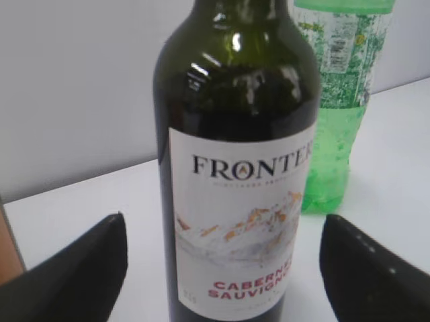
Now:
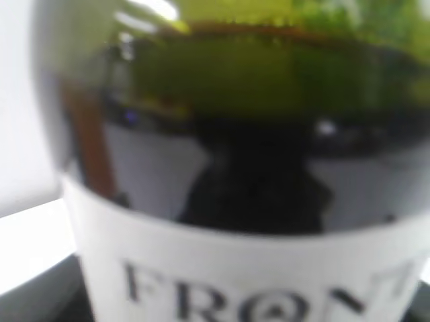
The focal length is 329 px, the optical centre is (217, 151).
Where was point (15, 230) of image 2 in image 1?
[66, 198]
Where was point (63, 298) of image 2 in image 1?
on the gripper
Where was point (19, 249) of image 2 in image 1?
[71, 210]
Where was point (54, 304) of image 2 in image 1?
on the gripper
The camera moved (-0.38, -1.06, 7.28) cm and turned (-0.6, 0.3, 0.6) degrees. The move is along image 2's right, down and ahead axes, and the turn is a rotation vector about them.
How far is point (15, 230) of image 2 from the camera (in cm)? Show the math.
Match in image 1: (66, 198)
Lens distortion: small
With the camera's turn undone = (66, 198) rotated by (0.6, -0.3, -0.6) degrees = (65, 196)
Disparity in x = 65 - 15 = 50 px
Pixels from centre = 65 - 217 = -152 px
Depth = (focal length * move right - pixels from centre * move ahead) / disparity = (329 * (-0.38) - (-152) * 7.28) / 50 = (-125.02 - (-1106.56)) / 50 = 981.54 / 50 = 19.6 cm
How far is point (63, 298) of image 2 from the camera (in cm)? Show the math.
Match in image 1: it moves with the camera, so can't triangulate
Depth: about 6.9 cm
